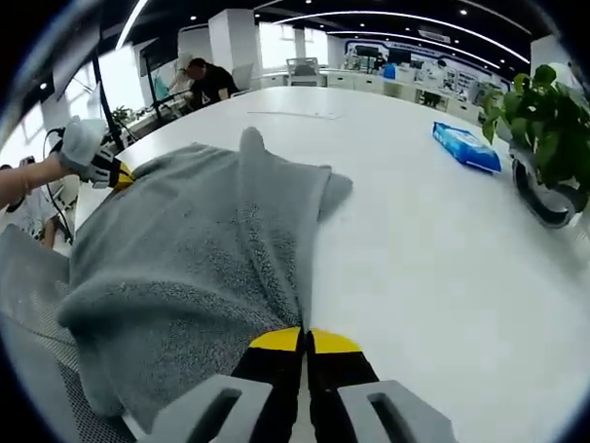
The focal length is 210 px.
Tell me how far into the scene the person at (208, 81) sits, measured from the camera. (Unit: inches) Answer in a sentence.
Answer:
The distance from the camera to the person at (208, 81) comes out to 67 in.
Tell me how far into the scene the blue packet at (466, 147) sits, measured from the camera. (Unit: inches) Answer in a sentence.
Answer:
The distance from the camera to the blue packet at (466, 147) comes out to 10 in.
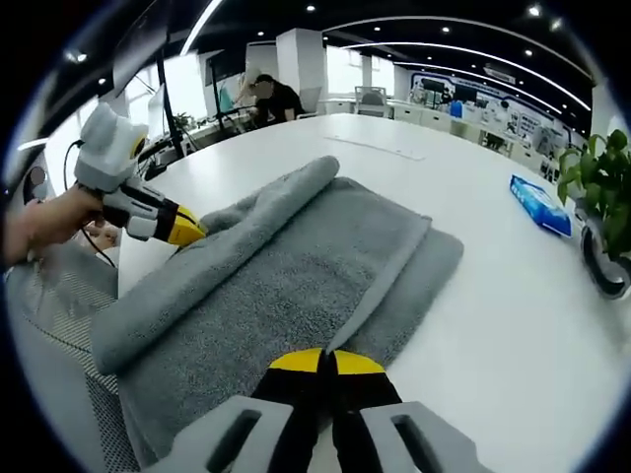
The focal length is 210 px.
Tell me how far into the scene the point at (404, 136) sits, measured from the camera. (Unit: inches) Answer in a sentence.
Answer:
The distance from the camera to the point at (404, 136) comes out to 23 in.
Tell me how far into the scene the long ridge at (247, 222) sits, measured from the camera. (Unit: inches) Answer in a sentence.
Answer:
The distance from the camera to the long ridge at (247, 222) comes out to 8 in.
